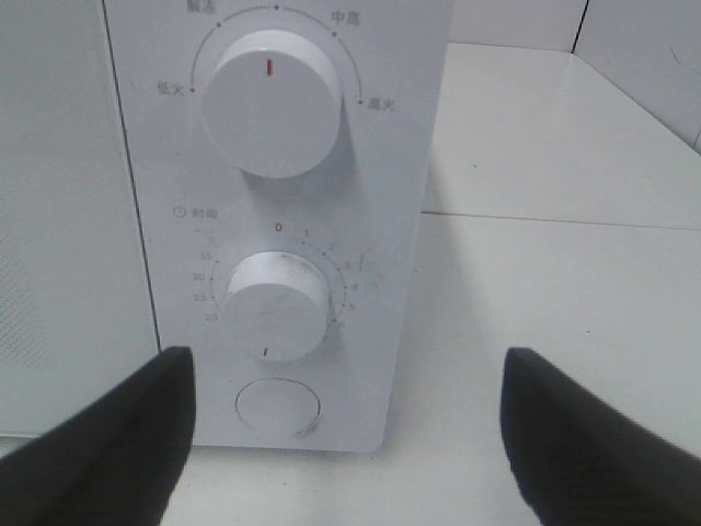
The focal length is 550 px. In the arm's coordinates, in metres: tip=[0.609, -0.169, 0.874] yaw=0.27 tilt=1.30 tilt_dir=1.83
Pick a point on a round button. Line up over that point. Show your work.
Round button: at (277, 409)
Going straight down, the gripper lands: below the image
Offset right in the image ≈ -0.024 m
Offset up in the image ≈ 0.066 m
Image right, in the arm's axes = (cos(yaw), sin(yaw)) = (cos(0.27), sin(0.27)) = (0.964, 0.267)
Image up, in the arm's axes = (-sin(yaw), cos(yaw)) = (-0.267, 0.964)
Move = offset right · image right + offset up · image up = -0.024 · (0.964, 0.267) + 0.066 · (-0.267, 0.964) = (-0.041, 0.057) m
Target = tip + move = (0.609, -0.169) + (-0.041, 0.057) = (0.568, -0.112) m
Length of the move = √((-0.041)² + 0.057²) = 0.070 m
Lined up before the move (within 0.02 m)? 0.070 ≥ 0.02, so no
